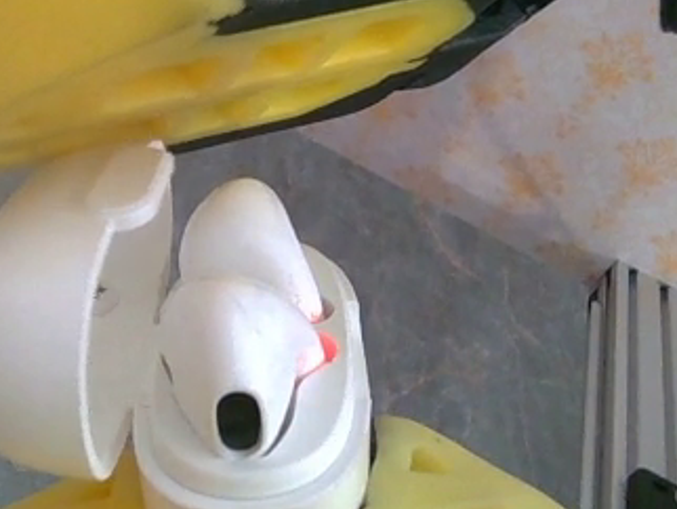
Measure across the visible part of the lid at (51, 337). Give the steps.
Actual size ≈ 3.0 cm
Edges: (32, 467), (78, 155)
Size in pixels = √((78 − 32)² + (467 − 155)²) = 315 px
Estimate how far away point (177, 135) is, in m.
0.098
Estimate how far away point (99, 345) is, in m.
0.073
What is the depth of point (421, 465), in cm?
8.2
